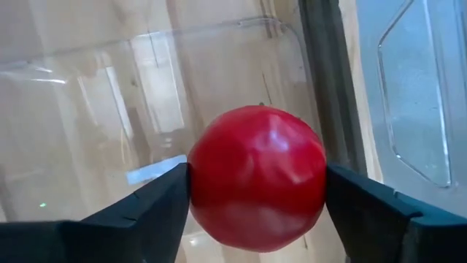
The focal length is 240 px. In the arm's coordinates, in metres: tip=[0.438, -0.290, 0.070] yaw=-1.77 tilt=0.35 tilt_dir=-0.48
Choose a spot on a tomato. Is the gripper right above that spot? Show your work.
Tomato: at (257, 160)
Going straight down, the gripper lands at: (260, 172)
Offset right in the picture ≈ -0.005 m
Offset up in the picture ≈ 0.008 m
Picture right, in the arm's axes = (cos(yaw), sin(yaw)) = (cos(-1.77), sin(-1.77)) = (-0.198, -0.980)
Picture up, in the arm's axes = (-sin(yaw), cos(yaw)) = (0.980, -0.198)
Move = offset right × picture right + offset up × picture up = -0.005 × (-0.198, -0.980) + 0.008 × (0.980, -0.198) = (0.009, 0.003) m
New position = tip + move = (0.438, -0.290) + (0.009, 0.003) = (0.447, -0.287) m
Distance to move = √(0.009² + 0.003²) = 0.009 m
Lined up (within 0.02 m)? 0.009 < 0.02, so yes
